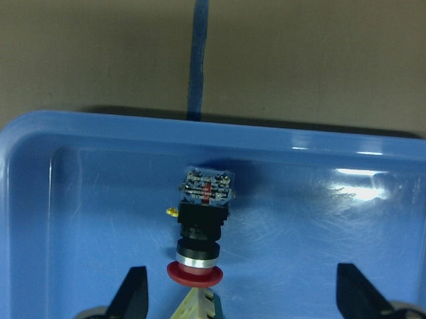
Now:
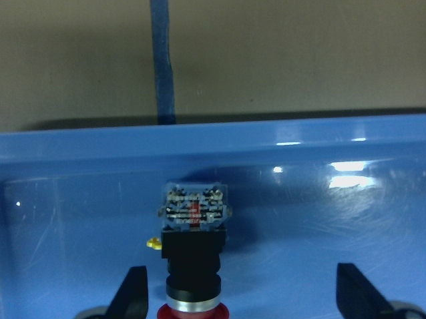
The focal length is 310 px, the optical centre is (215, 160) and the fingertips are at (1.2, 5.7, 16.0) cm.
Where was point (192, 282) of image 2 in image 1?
[197, 244]
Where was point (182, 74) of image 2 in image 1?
[211, 81]
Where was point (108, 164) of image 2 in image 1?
[144, 145]
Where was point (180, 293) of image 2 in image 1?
[187, 251]
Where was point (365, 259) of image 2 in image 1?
[340, 251]
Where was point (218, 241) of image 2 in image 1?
[221, 216]
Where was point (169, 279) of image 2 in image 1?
[180, 240]
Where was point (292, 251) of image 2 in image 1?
[281, 235]
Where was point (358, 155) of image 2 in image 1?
[345, 164]
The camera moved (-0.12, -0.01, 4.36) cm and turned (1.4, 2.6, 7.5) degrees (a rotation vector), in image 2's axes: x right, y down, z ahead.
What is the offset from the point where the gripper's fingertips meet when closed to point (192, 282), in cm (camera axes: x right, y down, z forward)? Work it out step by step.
Same point in image 1: (197, 244)
Lens distortion: small
Without the rotation = (197, 244) rotated by (-1.4, -2.6, -7.5) degrees = (194, 255)
Parallax in y = 255 - 282 = -27 px
Pixels from centre = 255 - 160 = 95 px
Depth = (focal length * move down - pixels from centre * move ahead) / parallax = (310 * (-0.01) - 95 * 4.36) / (-27) = (-3.1 - 414.2) / (-27) = -417.3 / (-27) = 15.5 cm
Right of the camera = (x - centre x) * depth / focal length = (192 - 215) * 15.5 / 310 = -1.1 cm
Down from the camera = (y - centre y) * depth / focal length = (282 - 160) * 15.5 / 310 = 6.1 cm
From the fingertips = (right, down, depth) - fingertips = (-1.1, 6.1, 15.5) - (1.2, 5.7, 16.0) = (-2.3, 0.4, -0.5) cm
Would closing now pinch that exact spot? maybe
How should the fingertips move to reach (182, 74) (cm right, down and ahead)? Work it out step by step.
Same point in image 1: (211, 81)
Lens distortion: small
Without the rotation = (211, 81) rotated by (-1.4, -2.6, -7.5) degrees = (187, 91)
Parallax in y = 91 - 74 = 17 px
Pixels from centre = 91 - 160 = -69 px
Depth = (focal length * move down - pixels from centre * move ahead) / parallax = (310 * (-0.01) - (-69) * 4.36) / 17 = (-3.1 - (-300.84)) / 17 = 297.74 / 17 = 17.5 cm
Right of the camera = (x - centre x) * depth / focal length = (182 - 215) * 17.5 / 310 = -1.9 cm
Down from the camera = (y - centre y) * depth / focal length = (74 - 160) * 17.5 / 310 = -4.9 cm
From the fingertips = (right, down, depth) - fingertips = (-1.9, -4.9, 17.5) - (1.2, 5.7, 16.0) = (-3.1, -10.6, 1.5) cm
Would closing now pinch that exact spot? no
